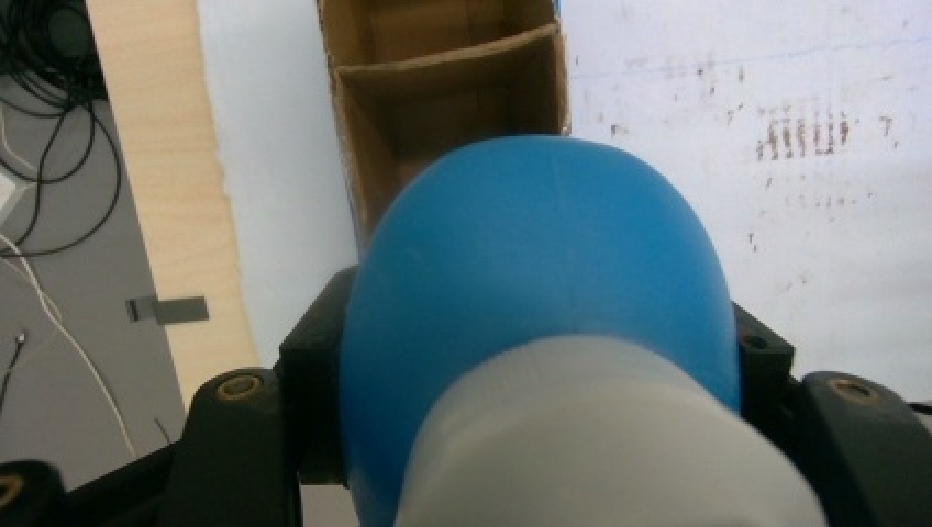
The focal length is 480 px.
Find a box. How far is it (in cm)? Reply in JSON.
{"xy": [447, 69], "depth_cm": 22.5}
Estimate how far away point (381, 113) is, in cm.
32.6
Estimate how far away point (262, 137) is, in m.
0.378
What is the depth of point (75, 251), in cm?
107.0
